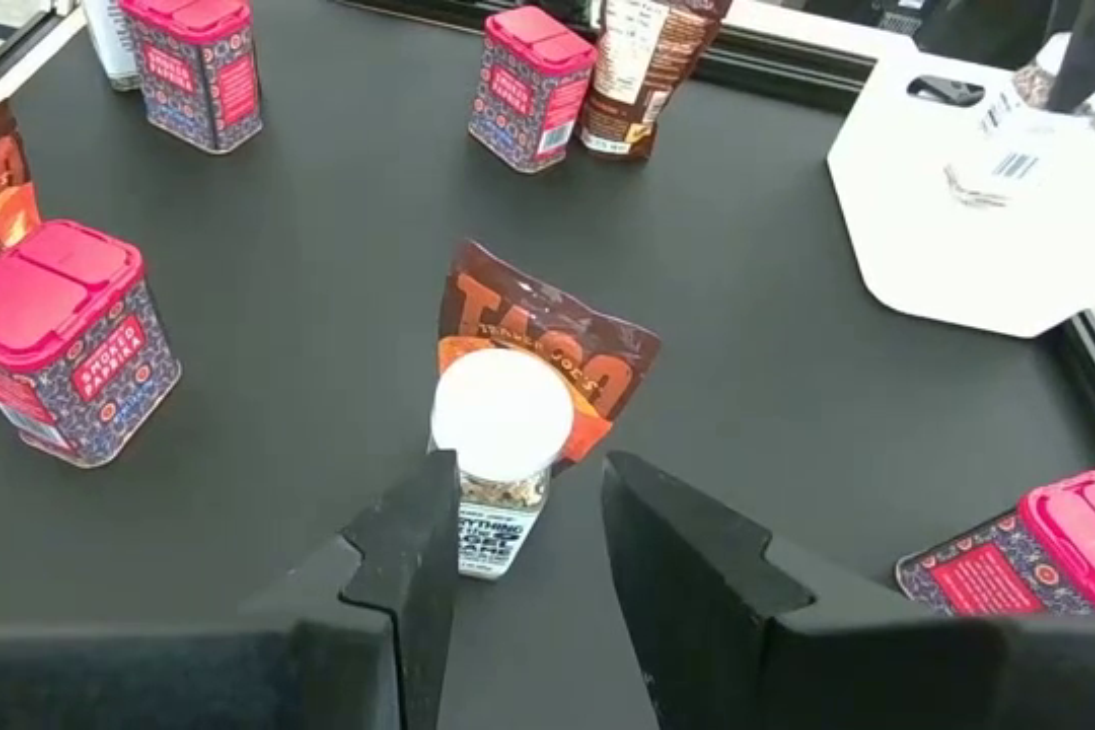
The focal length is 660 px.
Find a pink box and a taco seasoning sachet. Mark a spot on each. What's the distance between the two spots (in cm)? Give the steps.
Pink box: at (47, 323), depth ≈ 23.2 cm
Taco seasoning sachet: at (660, 33), depth ≈ 41.2 cm
Difference across the image ≈ 33.4 cm
Depth difference = 41.2 − 23.2 = 18.0 cm
Distance = √(difference across the image² + depth difference²) = √(33.4² + 18.0²) = 37.9 cm
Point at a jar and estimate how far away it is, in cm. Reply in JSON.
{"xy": [501, 402], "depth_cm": 21.1}
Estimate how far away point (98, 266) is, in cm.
25.1
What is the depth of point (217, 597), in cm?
26.4
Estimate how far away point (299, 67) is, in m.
0.491
